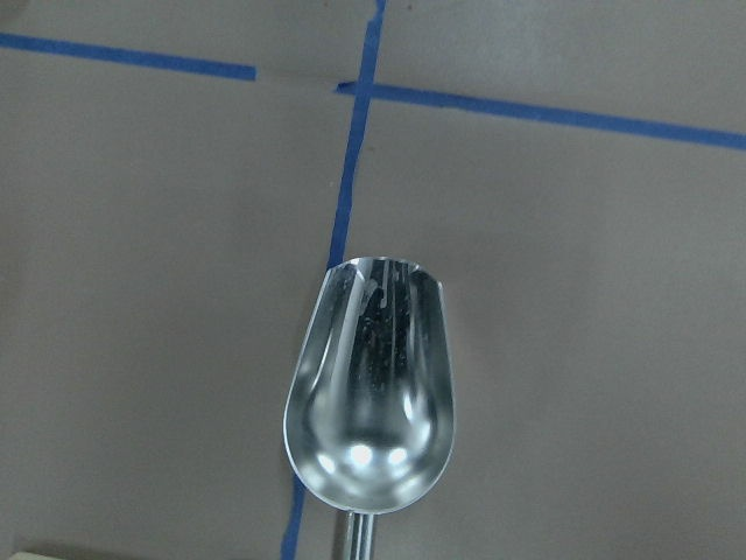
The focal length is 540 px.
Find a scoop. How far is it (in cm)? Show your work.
Location: (368, 408)
Endpoints: (286, 408), (452, 408)
Size in the image = 452 - 286 = 166 px
Actual size: about 10.2 cm
Distance from the camera = focal length * actual size / size in the image = 540 * 10.2 / 166 = 33.2 cm
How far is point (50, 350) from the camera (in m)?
0.360
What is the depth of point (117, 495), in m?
0.357
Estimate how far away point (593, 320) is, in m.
0.341
